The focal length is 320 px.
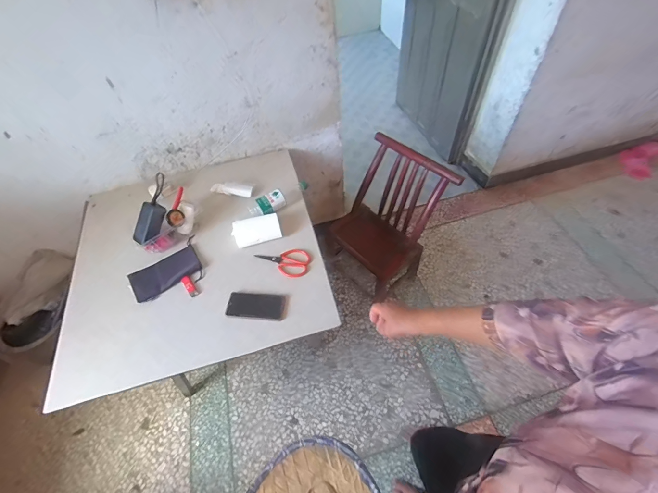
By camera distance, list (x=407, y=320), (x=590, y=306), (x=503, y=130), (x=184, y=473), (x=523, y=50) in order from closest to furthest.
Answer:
(x=590, y=306) < (x=407, y=320) < (x=184, y=473) < (x=523, y=50) < (x=503, y=130)

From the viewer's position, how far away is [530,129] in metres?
1.67

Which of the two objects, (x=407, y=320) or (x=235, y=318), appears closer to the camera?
(x=407, y=320)

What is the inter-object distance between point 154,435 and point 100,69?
1283mm

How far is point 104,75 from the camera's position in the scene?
0.95m

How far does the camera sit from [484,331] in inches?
18.92

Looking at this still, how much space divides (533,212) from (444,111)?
73.7cm

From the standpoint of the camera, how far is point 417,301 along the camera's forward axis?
57.72 inches

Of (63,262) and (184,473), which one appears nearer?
(184,473)

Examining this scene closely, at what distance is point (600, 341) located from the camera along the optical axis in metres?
0.31

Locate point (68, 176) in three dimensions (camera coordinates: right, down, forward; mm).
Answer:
(-925, -248, 1139)

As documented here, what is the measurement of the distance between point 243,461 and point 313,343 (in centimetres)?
49.9

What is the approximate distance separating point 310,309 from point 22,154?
1.06m

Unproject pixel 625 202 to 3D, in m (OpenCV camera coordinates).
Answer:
(1.502, -0.223, 1.631)

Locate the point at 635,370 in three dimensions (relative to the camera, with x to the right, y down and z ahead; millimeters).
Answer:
(239, 97, 251)

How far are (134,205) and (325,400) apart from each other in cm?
103.2

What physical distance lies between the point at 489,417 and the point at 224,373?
41.57 inches

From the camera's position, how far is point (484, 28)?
135.0 centimetres

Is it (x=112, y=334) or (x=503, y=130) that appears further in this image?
(x=503, y=130)

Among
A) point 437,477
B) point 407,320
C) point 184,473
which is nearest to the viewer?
point 407,320

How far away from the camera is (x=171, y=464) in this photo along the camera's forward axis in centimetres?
119.1

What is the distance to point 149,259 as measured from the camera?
3.332ft

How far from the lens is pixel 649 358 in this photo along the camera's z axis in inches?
9.68
